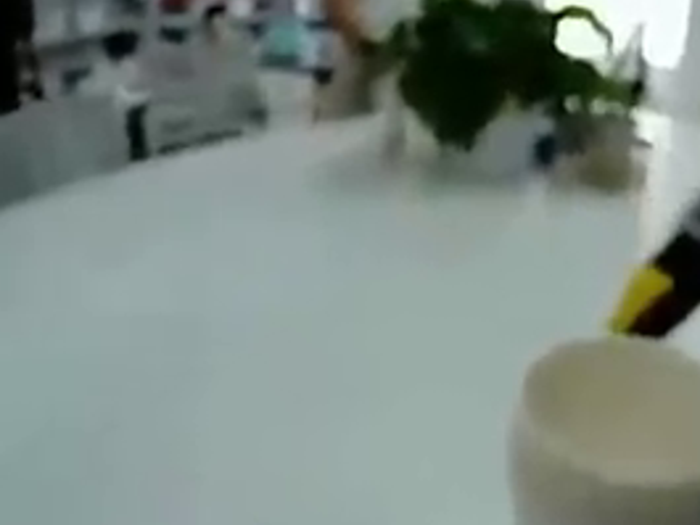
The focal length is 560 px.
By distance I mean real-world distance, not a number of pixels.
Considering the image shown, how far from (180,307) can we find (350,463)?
0.251 meters

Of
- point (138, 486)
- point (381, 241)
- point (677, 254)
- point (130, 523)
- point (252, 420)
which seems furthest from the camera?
point (381, 241)

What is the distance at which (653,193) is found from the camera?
764mm

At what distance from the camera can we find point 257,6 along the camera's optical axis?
491.1cm

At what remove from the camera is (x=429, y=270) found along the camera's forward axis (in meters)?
0.523

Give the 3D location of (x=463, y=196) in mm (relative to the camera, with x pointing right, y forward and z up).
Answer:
(149, 738, 89)

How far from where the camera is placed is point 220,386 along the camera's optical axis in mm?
370

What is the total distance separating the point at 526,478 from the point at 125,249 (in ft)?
1.938

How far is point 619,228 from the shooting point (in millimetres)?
622

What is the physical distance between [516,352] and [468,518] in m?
0.160

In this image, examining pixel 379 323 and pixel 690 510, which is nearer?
pixel 690 510

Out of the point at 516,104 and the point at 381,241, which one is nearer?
the point at 381,241

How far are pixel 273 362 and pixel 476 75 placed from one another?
1.691ft

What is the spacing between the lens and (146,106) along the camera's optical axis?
2623 mm

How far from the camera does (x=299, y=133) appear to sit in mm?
1254

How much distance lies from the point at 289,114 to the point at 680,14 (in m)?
3.958

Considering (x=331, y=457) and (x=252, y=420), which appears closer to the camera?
(x=331, y=457)

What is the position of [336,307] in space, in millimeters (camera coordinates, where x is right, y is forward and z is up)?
(-11, 462, -36)

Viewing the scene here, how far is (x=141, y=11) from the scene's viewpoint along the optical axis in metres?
4.372

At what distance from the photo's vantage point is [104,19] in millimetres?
4198

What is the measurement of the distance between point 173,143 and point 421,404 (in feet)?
8.179

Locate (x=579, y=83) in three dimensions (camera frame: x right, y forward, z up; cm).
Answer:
(30.2, 71.0, 25.8)

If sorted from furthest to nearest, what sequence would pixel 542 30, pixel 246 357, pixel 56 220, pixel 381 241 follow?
pixel 56 220 > pixel 542 30 > pixel 381 241 > pixel 246 357
